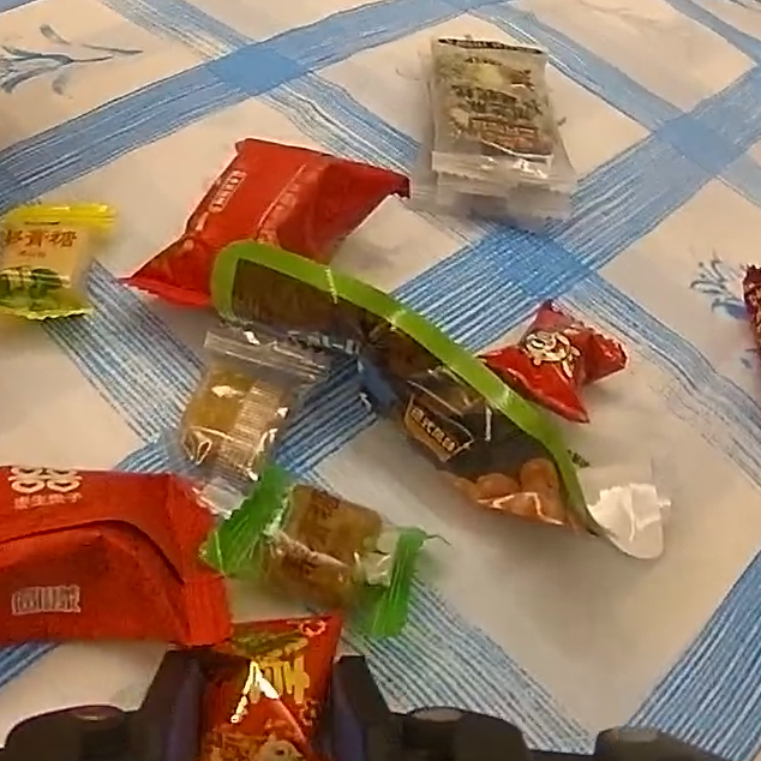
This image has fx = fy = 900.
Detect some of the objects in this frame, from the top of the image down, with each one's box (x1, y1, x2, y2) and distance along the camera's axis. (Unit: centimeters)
clear seaweed snack packet: [420, 38, 575, 226]; 24.3 cm
black green snack bag: [212, 242, 605, 535]; 18.4 cm

